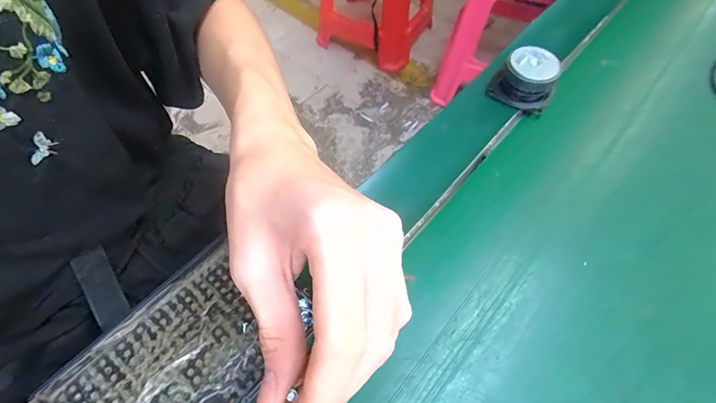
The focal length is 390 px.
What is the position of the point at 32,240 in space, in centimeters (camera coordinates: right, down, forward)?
(-22.4, 2.7, 27.0)

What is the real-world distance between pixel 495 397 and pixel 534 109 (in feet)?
0.736

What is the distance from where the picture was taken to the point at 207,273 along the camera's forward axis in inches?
10.02

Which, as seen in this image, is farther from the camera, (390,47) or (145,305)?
(390,47)

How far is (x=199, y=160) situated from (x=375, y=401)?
32.1 centimetres

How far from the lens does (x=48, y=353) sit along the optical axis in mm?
319

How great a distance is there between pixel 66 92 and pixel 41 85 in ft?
0.051

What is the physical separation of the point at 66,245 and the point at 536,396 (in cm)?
33.8

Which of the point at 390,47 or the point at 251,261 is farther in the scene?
the point at 390,47

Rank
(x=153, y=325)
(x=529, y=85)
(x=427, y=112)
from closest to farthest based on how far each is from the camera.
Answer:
1. (x=153, y=325)
2. (x=529, y=85)
3. (x=427, y=112)

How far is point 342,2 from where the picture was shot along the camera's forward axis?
1548 millimetres

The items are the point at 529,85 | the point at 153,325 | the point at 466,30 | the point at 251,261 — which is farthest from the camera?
the point at 466,30

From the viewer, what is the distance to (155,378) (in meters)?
0.220

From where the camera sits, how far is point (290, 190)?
0.166 m

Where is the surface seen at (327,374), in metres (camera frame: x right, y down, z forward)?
(-0.011, 0.060, 0.136)

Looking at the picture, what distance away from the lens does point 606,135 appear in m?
0.430

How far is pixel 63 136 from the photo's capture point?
0.246m

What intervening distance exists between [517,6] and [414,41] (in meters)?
0.367

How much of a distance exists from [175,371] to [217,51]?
216mm

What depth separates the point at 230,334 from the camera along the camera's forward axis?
0.233 metres

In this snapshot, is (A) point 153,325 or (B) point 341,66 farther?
(B) point 341,66

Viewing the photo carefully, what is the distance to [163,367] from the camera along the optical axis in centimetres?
22.4

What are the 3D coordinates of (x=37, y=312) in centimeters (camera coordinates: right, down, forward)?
(-25.3, 8.8, 30.8)
